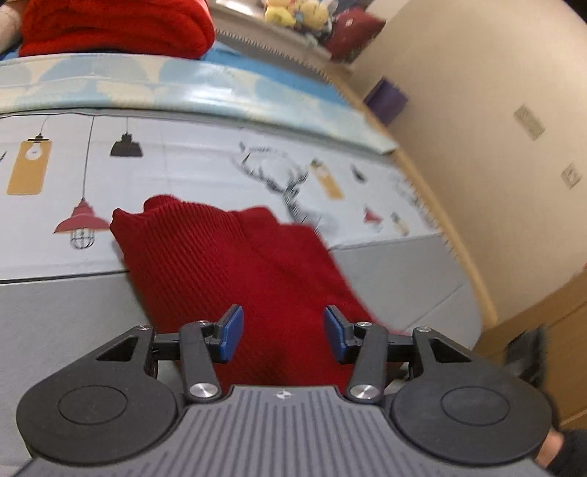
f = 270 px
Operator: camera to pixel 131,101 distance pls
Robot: Roughly 0.418 m from the viewpoint.
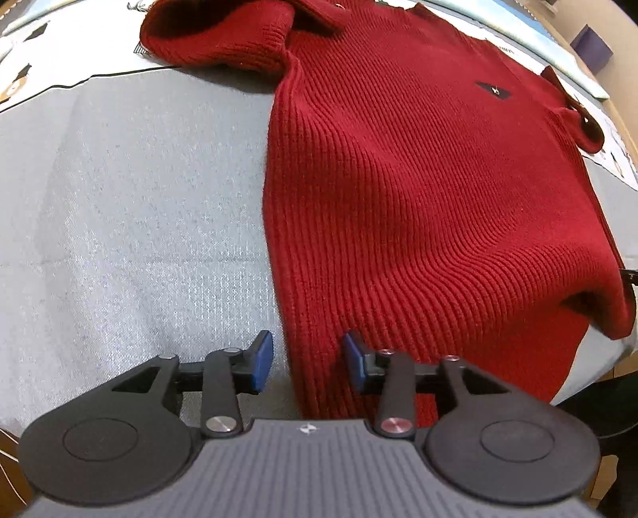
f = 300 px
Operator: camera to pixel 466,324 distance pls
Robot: Roughly 0.150 m from the viewpoint.
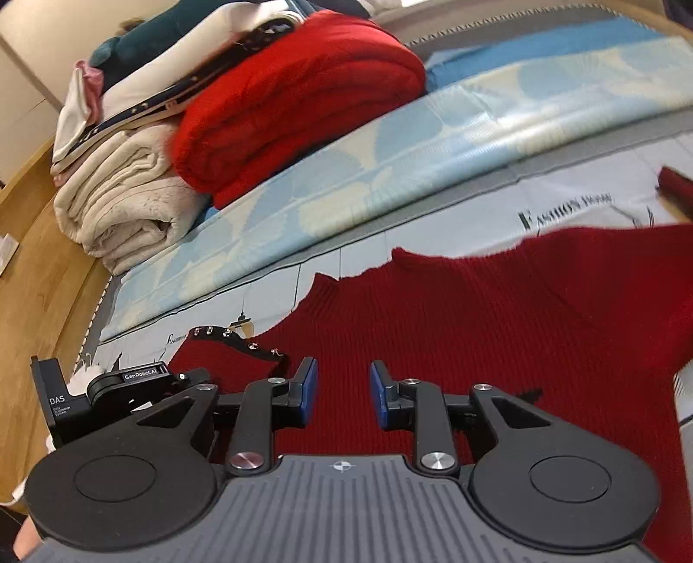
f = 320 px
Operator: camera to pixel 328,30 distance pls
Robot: Roughly 0.493 m from the viewpoint.
